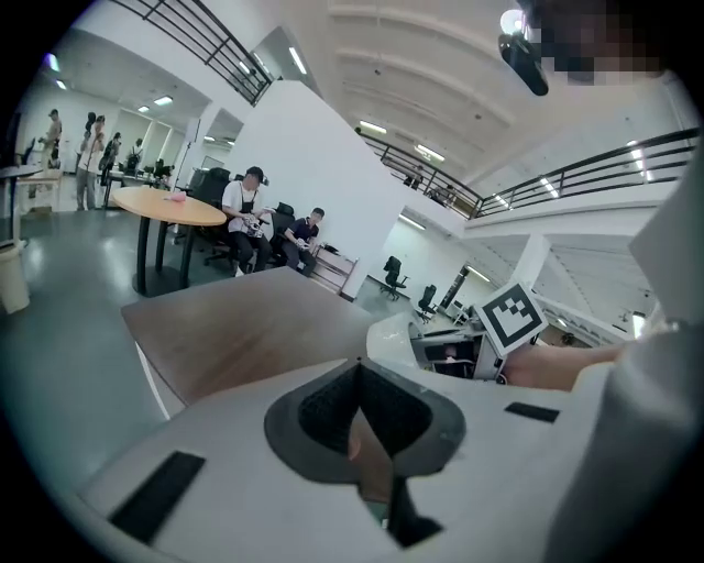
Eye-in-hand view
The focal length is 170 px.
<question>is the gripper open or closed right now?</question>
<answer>it looks partly open, with a gap between the dark jaws.</answer>
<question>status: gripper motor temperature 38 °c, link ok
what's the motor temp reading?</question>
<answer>38 °c</answer>
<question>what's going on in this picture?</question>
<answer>it's a fisheye view from a gripper in a big white two-level room, with two people sitting near a round table and a few others standing off to the left.</answer>
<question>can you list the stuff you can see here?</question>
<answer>a round wooden table, a brown tabletop, office chairs, several people, black railings, ceiling lights and a black and white square marker.</answer>
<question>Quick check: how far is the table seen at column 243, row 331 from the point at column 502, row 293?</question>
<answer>0.53 m</answer>
